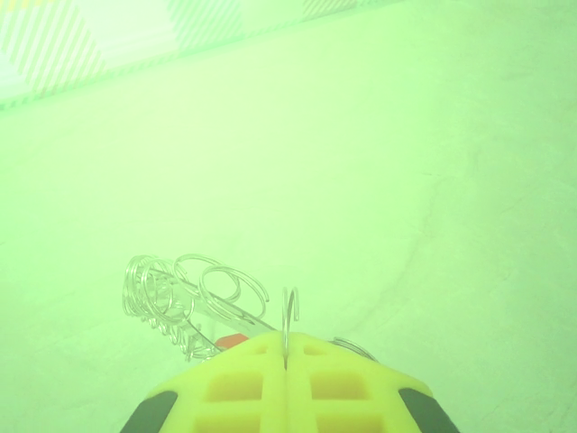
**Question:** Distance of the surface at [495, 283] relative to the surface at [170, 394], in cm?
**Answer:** 30.1 cm

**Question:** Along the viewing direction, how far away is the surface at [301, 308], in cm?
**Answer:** 28.0 cm

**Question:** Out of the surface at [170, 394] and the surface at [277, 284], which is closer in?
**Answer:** the surface at [170, 394]

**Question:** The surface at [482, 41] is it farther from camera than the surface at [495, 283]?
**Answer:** yes

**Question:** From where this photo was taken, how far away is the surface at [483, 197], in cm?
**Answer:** 33.1 cm

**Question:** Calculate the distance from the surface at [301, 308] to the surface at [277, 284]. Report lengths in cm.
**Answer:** 2.7 cm

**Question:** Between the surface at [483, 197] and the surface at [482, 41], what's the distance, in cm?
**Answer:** 24.3 cm

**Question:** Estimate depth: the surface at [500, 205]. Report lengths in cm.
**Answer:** 32.7 cm

